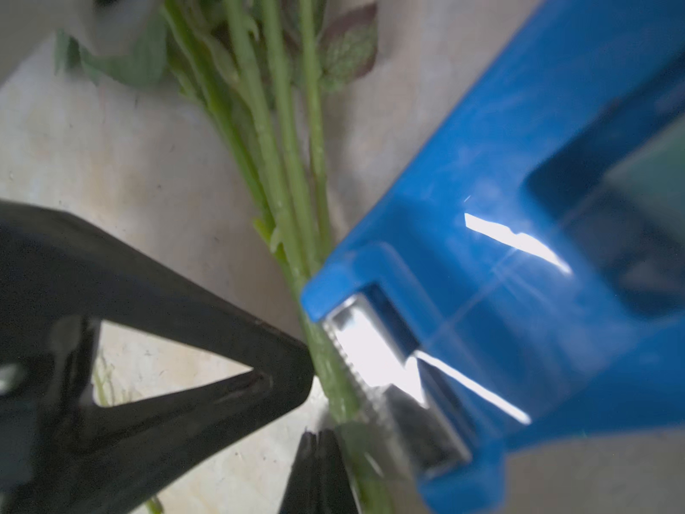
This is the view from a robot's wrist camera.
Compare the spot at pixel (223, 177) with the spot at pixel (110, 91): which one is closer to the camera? spot at pixel (223, 177)
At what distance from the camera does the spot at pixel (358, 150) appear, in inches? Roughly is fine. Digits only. 3
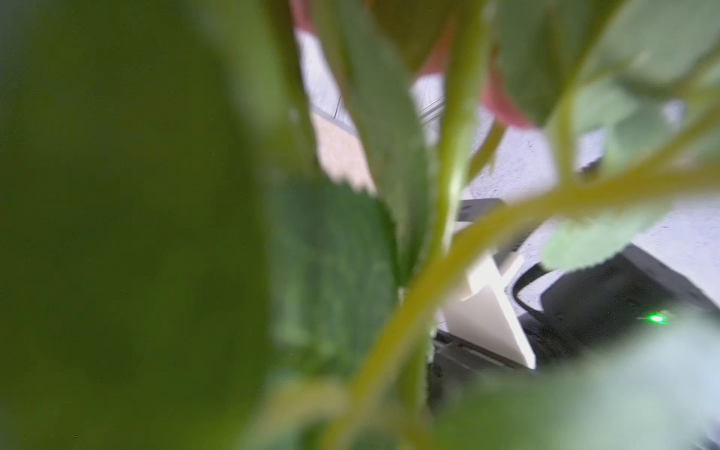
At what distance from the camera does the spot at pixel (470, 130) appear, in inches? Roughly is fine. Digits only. 3
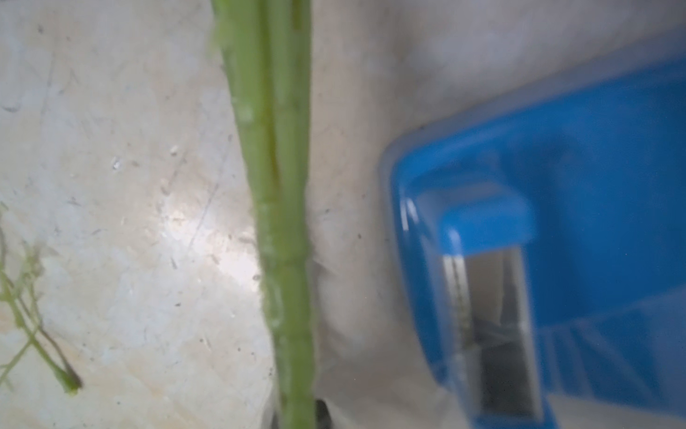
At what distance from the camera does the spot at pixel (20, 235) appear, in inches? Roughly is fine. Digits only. 4
